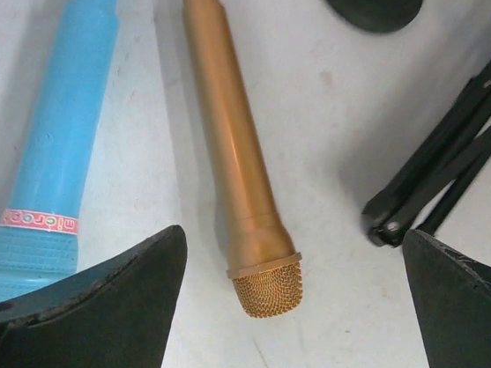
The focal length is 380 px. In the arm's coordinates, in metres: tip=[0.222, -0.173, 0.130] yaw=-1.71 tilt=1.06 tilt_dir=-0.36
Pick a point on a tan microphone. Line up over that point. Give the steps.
Tan microphone: at (263, 254)
Going straight down, the gripper lands at: (242, 242)
Error right in the image ≈ 0.012 m
Error up in the image ≈ -0.007 m
Image right, in the arm's axes = (cos(yaw), sin(yaw)) = (cos(-1.71), sin(-1.71)) = (-0.139, -0.990)
Image up, in the arm's axes = (-sin(yaw), cos(yaw)) = (0.990, -0.139)
Move = error right · image right + error up · image up = 0.012 · (-0.139, -0.990) + (-0.007) · (0.990, -0.139) = (-0.009, -0.011) m
Goal = tip + move = (0.222, -0.173) + (-0.009, -0.011) = (0.213, -0.184) m
Distance to move = √((-0.009)² + (-0.011)²) = 0.014 m
Already lined up (within 0.02 m)? 0.014 < 0.02, so yes
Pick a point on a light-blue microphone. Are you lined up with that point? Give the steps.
Light-blue microphone: at (29, 258)
Going straight down, the gripper lands at: (242, 242)
Error right in the image ≈ -0.109 m
Error up in the image ≈ -0.008 m
Image right, in the arm's axes = (cos(yaw), sin(yaw)) = (cos(-1.71), sin(-1.71)) = (-0.139, -0.990)
Image up, in the arm's axes = (-sin(yaw), cos(yaw)) = (0.990, -0.139)
Move = error right · image right + error up · image up = -0.109 · (-0.139, -0.990) + (-0.008) · (0.990, -0.139) = (0.007, 0.109) m
Goal = tip + move = (0.222, -0.173) + (0.007, 0.109) = (0.229, -0.064) m
Distance to move = √(0.007² + 0.109²) = 0.109 m
Lined up (within 0.02 m)? 0.109 ≥ 0.02, so no
